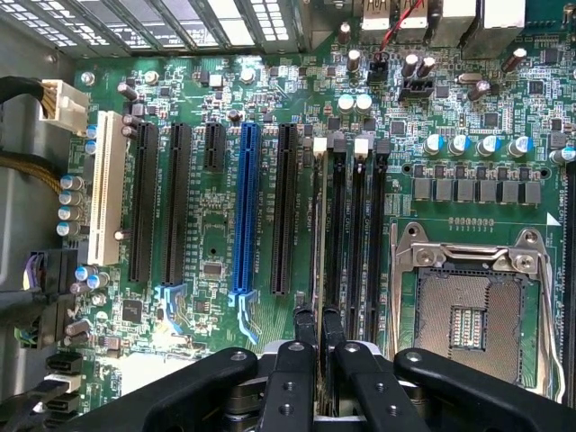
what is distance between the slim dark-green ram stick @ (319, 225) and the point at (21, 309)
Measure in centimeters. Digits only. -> 14.0
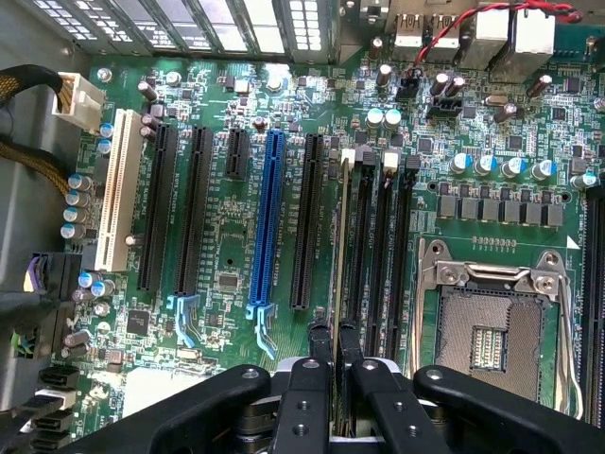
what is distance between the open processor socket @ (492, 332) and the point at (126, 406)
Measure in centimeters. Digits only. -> 18.8
